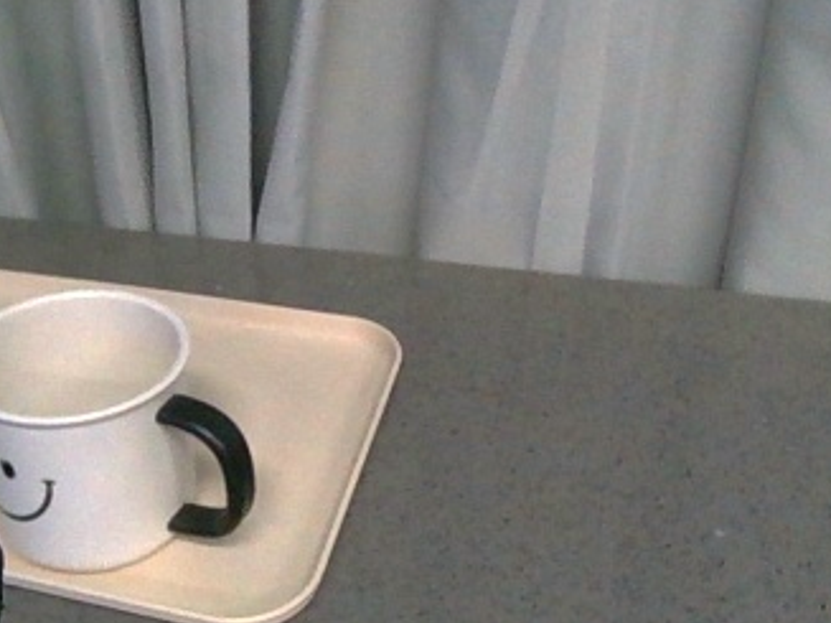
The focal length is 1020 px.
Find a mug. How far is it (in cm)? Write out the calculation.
Location: (64, 377)
Edge pixels: (62, 294), (143, 556)
Apparent span = √((143 - 62)² + (556 - 294)²) = 274 px
Real span ≈ 12.1 cm
Depth = focal length × real span / apparent span = 1020 × 12.1 / 274 = 45.0 cm
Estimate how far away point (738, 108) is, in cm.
58.2
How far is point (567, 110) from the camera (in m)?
0.569
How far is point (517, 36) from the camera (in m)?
0.542
